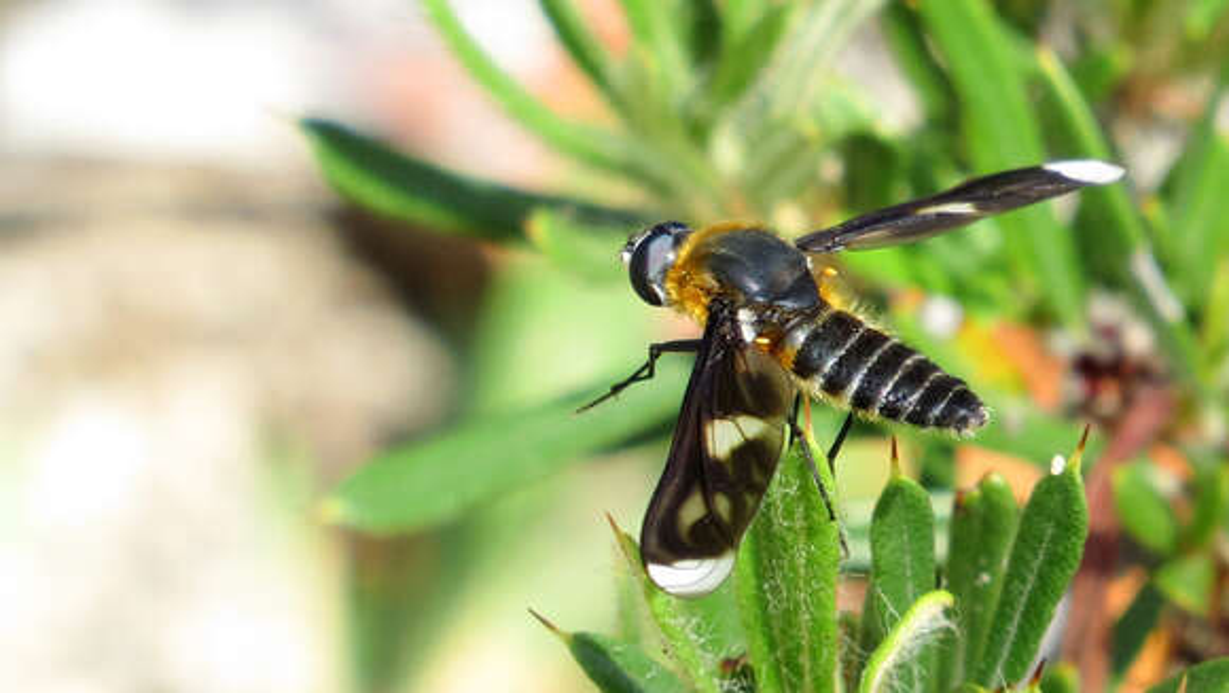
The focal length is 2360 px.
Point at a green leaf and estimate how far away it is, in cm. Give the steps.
Pixel: (492, 458)
Opposite edges: (323, 513), (679, 391)
Apparent span = √((679 − 323)² + (513 − 391)²) = 376 px
Actual span ≈ 1.4 cm
Depth = focal length × actual span ÷ apparent span = 2360 × 1.4 ÷ 376 = 8.8 cm
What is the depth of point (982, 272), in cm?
8.9
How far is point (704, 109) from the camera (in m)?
0.09
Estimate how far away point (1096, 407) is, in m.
0.09
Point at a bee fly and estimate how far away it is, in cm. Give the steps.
Pixel: (791, 359)
Opposite edges: (643, 528), (1088, 160)
Apparent span = √((1088 − 643)² + (528 − 160)²) = 577 px
Actual span ≈ 2.0 cm
Depth = focal length × actual span ÷ apparent span = 2360 × 2.0 ÷ 577 = 8.2 cm
